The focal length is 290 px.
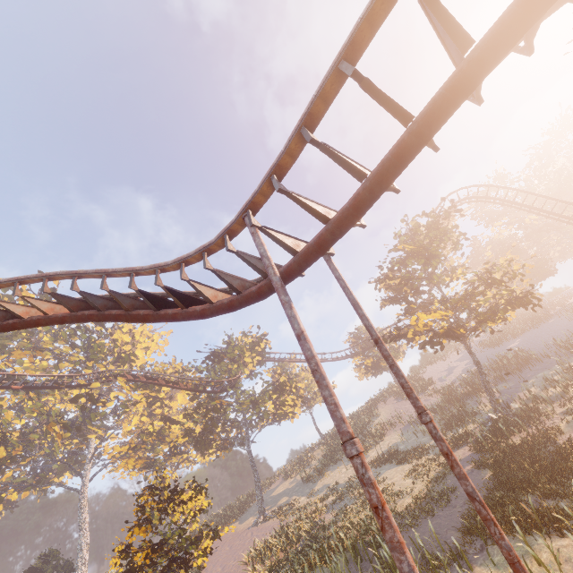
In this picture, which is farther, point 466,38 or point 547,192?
point 547,192

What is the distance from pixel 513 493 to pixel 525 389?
13.5 meters

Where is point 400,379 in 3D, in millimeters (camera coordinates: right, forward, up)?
(1925, 4832, -1563)

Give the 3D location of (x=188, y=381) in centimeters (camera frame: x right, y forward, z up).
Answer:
(-1099, 3212, -1069)

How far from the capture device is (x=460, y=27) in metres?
3.28

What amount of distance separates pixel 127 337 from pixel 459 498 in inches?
1692

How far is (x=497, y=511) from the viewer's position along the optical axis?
1109 centimetres

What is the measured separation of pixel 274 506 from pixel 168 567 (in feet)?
71.4

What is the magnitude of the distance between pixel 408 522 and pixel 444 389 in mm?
22479

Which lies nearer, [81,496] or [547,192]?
[81,496]

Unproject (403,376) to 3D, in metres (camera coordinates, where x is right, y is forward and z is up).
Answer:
(1.98, 4.84, -1.52)

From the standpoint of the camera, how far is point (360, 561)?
13.2m

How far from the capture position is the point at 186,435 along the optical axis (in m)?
32.9

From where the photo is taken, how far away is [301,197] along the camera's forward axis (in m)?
4.73

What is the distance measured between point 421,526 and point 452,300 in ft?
41.6

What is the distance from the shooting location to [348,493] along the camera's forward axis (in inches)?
903

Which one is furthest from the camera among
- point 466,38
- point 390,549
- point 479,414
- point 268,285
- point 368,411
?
point 368,411

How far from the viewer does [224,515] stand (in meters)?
37.0

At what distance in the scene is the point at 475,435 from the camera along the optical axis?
19.7 m

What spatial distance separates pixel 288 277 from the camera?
18.3ft

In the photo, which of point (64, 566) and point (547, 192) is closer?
point (64, 566)

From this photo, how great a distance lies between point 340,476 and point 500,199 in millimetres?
35377

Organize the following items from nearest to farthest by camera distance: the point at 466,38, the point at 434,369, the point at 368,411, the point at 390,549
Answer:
the point at 390,549, the point at 466,38, the point at 368,411, the point at 434,369
